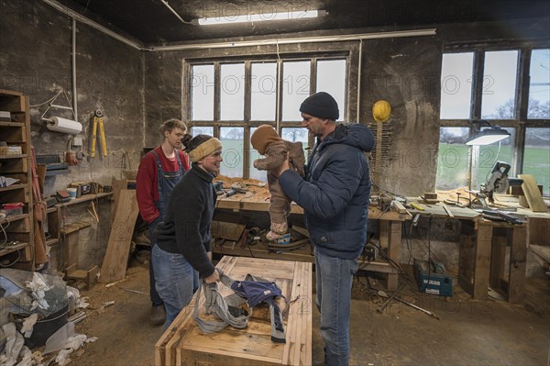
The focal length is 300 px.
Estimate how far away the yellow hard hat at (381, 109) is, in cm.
378.5
